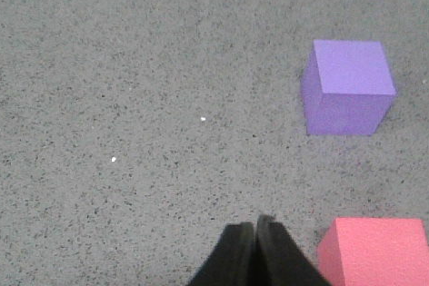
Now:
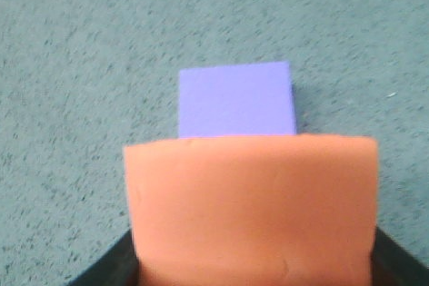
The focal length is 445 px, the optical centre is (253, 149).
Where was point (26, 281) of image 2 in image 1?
[193, 171]
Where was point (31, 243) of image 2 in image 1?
[192, 149]
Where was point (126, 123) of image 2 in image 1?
[248, 81]
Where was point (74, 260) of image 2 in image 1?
[226, 160]
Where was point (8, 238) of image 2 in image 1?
[174, 144]
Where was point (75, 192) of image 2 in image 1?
[219, 120]
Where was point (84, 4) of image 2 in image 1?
[204, 2]
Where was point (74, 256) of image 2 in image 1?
[225, 158]
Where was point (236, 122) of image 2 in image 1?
[355, 69]
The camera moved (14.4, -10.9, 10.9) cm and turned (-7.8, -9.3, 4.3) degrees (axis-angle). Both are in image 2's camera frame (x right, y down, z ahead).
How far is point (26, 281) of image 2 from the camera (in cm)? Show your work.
In image 1: (193, 171)
Lens distortion: small
Without the rotation = (193, 171) rotated by (7.8, 9.3, -4.3) degrees = (265, 112)
Parallax in x = 265 - 26 = 239 px
Pixels from centre = 265 - 253 = 12 px
Depth = (focal length * move right - pixels from centre * move ahead) / parallax = (445 * 14.4 - 12 * 10.9) / 239 = (6408 - 130.8) / 239 = 6277.2 / 239 = 26.3 cm
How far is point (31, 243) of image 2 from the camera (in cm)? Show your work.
In image 1: (192, 149)
Lens distortion: small
Without the rotation = (192, 149) rotated by (7.8, 9.3, -4.3) degrees = (262, 90)
Parallax in x = 262 - 31 = 231 px
Pixels from centre = 262 - 253 = 9 px
Depth = (focal length * move right - pixels from centre * move ahead) / parallax = (445 * 14.4 - 9 * 10.9) / 231 = (6408 - 98.1) / 231 = 6309.9 / 231 = 27.3 cm
